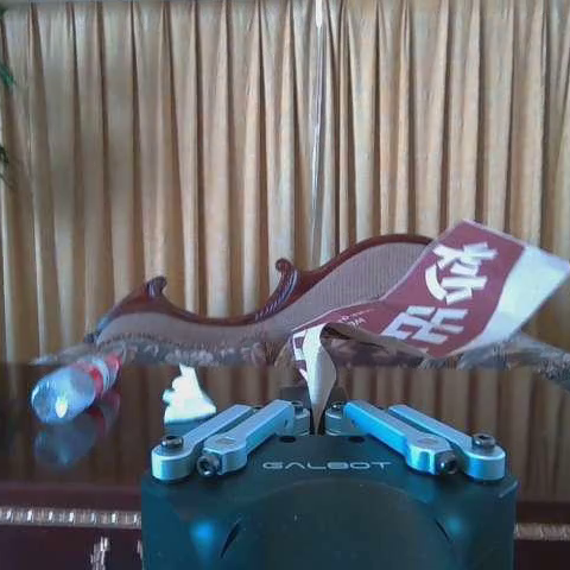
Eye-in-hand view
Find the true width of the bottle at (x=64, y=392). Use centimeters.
6.1

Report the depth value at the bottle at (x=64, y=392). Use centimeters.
59.7

